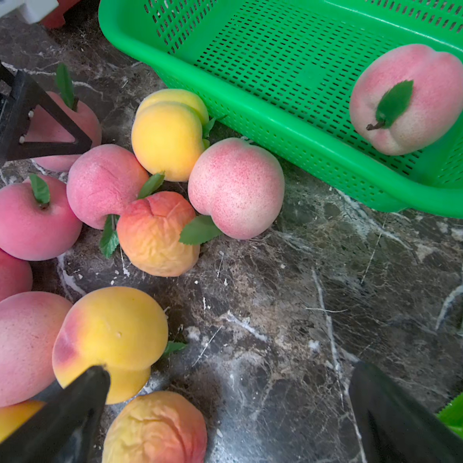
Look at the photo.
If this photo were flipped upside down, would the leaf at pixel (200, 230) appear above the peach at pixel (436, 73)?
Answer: Yes
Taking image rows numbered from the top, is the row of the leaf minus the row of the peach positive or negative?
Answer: Positive
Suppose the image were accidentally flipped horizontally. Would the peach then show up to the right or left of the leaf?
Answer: Left
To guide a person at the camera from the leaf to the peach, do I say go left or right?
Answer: Right
